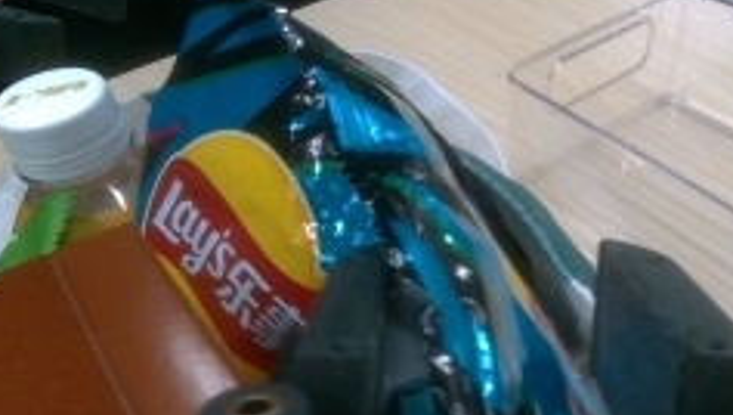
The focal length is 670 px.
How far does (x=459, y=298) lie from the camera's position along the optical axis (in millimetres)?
97

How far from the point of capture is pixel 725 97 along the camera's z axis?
1.409 feet

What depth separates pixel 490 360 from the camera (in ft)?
0.30

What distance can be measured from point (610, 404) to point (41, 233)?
6.18 inches

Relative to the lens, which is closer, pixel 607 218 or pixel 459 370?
pixel 459 370

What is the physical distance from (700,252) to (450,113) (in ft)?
0.49

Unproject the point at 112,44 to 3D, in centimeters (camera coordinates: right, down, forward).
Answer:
(-45.7, -29.3, 129.9)

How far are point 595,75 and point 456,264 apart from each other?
39.7 centimetres

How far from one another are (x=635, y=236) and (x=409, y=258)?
0.29 meters

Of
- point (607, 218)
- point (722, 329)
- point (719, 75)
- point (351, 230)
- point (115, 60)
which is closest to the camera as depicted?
point (722, 329)

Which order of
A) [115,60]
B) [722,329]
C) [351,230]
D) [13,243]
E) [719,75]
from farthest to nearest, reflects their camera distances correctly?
[115,60] → [719,75] → [13,243] → [351,230] → [722,329]

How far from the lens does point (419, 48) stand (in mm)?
518

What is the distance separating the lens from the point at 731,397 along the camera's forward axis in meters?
0.07

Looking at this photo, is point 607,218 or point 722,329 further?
point 607,218

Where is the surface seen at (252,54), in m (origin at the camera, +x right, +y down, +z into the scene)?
(-0.023, -0.032, 0.146)

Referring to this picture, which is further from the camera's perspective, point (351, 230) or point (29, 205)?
point (29, 205)

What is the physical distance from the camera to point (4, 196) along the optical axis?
0.968ft

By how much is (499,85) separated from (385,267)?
0.40 m

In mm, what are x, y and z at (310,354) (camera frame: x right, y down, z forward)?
(-6, 16, 73)

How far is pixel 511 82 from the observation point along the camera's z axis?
0.34m

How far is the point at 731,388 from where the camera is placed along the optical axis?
0.227 feet

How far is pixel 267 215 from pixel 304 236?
14 millimetres

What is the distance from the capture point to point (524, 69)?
1.119 ft
